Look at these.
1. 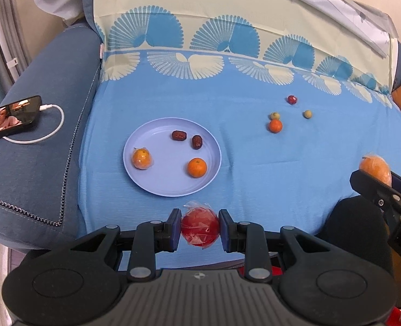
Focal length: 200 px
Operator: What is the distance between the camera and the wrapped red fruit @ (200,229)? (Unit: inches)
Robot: 5.2 in
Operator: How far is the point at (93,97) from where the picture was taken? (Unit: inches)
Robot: 19.7 in
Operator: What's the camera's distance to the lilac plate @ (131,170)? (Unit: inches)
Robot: 15.1 in
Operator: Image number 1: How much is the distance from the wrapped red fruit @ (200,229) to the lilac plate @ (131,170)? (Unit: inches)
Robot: 11.3 in
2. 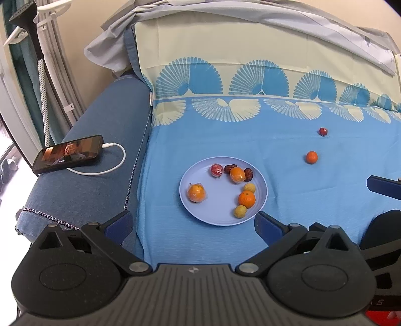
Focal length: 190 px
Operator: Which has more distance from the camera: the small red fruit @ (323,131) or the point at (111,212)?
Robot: the small red fruit @ (323,131)
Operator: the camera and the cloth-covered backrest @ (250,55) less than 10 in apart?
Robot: no
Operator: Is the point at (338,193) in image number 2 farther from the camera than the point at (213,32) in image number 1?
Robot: no
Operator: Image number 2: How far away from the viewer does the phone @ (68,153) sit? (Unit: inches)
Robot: 12.1 in
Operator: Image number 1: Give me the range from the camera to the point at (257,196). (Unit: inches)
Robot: 15.8 in
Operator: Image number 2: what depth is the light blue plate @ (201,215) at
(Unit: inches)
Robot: 15.3 in
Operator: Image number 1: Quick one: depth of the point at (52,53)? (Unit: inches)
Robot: 14.7 in
